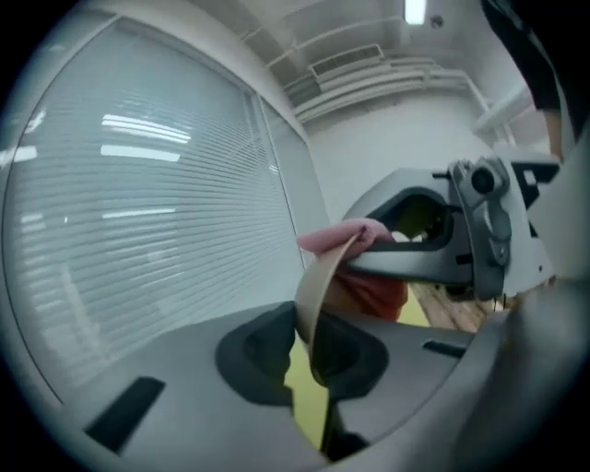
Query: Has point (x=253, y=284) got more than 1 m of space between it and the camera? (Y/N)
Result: N
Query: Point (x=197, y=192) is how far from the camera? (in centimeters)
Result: 37.3 cm
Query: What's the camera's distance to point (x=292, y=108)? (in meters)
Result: 1.530 m
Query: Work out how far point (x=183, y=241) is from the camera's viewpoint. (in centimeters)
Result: 31.6 cm
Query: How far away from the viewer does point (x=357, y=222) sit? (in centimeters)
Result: 8.9 cm
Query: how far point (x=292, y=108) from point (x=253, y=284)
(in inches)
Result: 86.4 in
